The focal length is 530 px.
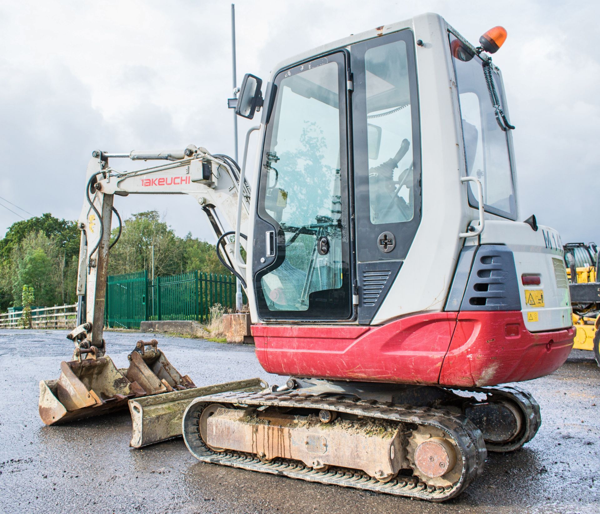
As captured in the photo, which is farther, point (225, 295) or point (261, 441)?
point (225, 295)

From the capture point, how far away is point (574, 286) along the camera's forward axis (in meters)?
9.32

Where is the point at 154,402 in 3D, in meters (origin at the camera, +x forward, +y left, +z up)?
(4.67, 1.29, -1.28)

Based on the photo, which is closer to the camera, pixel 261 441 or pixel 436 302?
pixel 436 302

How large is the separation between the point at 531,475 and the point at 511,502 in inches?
24.2

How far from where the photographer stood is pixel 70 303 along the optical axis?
5278cm

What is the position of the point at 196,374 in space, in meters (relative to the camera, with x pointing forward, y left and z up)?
(8.41, 1.65, -1.87)

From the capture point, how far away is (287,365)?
3775 mm

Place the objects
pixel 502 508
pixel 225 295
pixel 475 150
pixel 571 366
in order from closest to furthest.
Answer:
1. pixel 502 508
2. pixel 475 150
3. pixel 571 366
4. pixel 225 295

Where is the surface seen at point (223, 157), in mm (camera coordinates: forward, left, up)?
(5133, 742, 970)

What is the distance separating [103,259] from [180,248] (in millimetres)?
54876

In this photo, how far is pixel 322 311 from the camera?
3678 millimetres

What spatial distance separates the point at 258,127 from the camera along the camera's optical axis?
4148 mm

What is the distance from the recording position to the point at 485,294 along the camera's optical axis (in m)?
3.06

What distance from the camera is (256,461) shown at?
3932mm

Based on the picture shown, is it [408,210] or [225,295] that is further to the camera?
[225,295]

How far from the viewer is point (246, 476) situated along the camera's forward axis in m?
3.79

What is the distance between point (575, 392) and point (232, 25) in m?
18.6

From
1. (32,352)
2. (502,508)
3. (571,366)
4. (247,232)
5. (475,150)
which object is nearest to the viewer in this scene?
(502,508)

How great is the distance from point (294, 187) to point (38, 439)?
3380 millimetres

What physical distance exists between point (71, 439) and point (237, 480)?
2.02m

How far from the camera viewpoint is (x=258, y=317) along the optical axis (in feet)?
13.2

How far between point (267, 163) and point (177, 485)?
240cm
